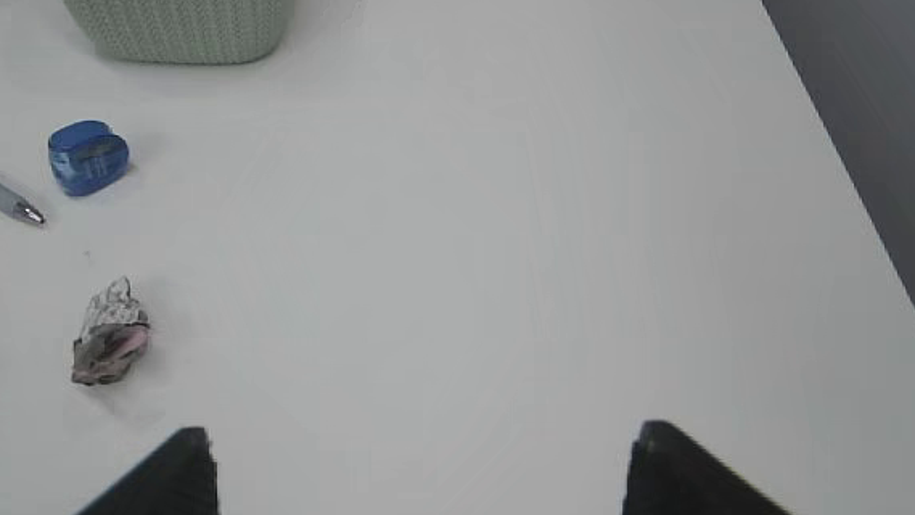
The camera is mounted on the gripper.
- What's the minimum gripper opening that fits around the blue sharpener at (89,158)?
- Somewhere near 4.0 cm.
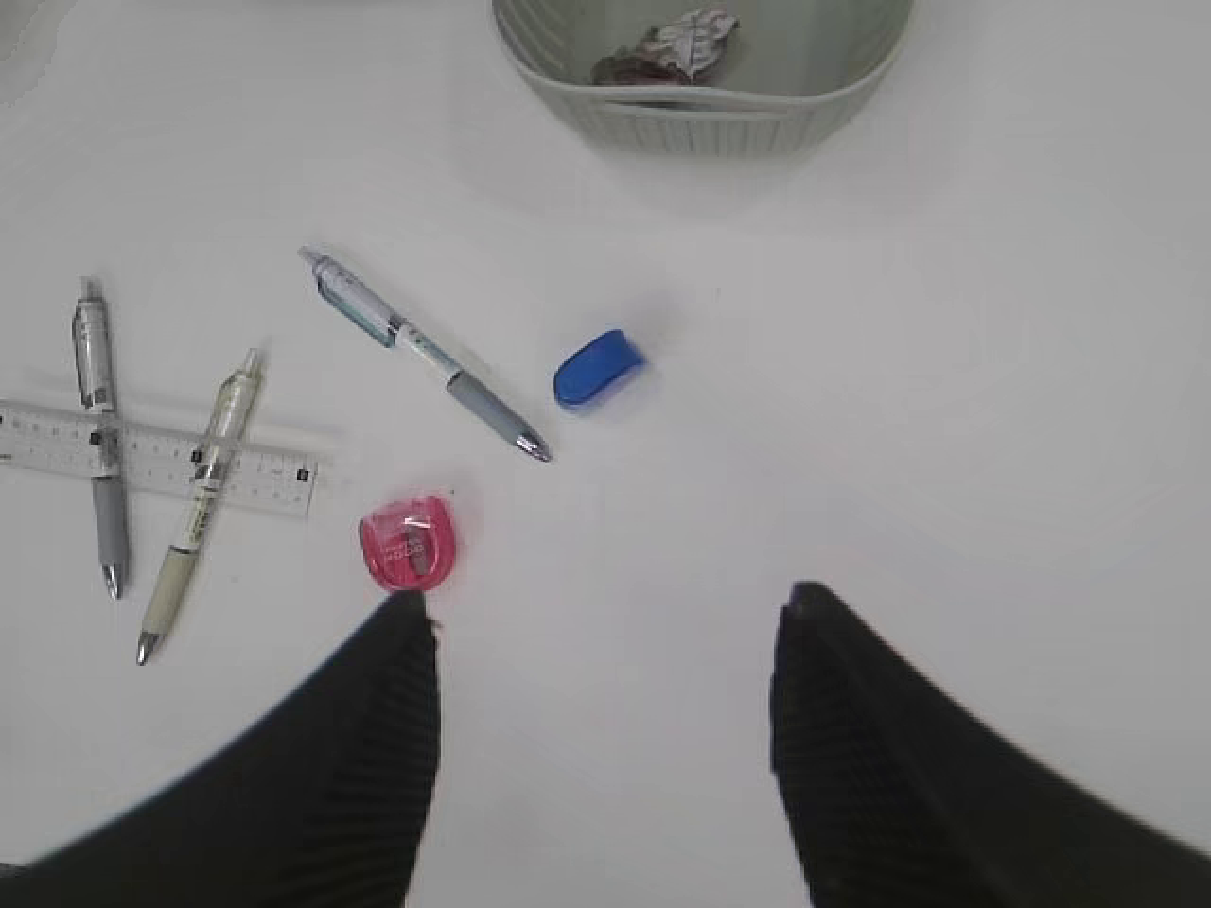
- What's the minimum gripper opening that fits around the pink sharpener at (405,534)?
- Somewhere near 3.9 cm.
